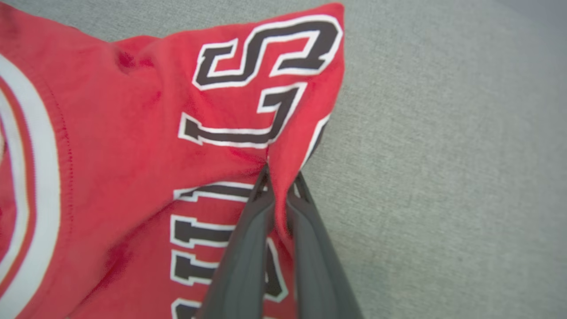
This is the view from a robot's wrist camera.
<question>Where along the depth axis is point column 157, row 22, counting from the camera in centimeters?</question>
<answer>14.8</answer>
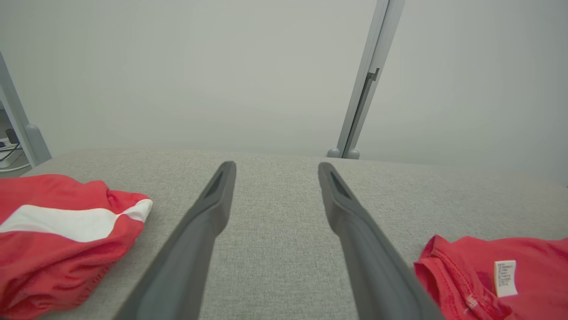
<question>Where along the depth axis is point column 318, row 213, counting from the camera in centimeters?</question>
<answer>27.0</answer>
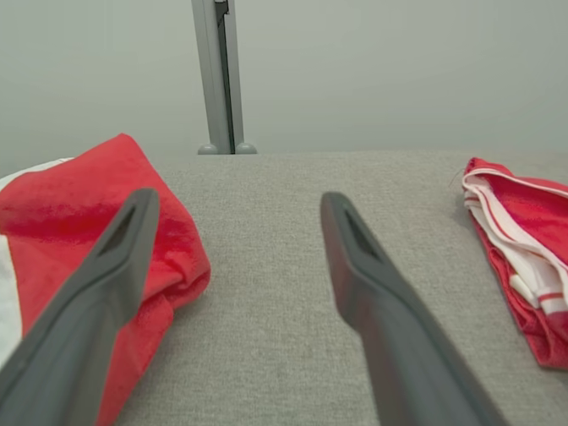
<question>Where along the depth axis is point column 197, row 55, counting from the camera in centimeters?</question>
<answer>64.3</answer>
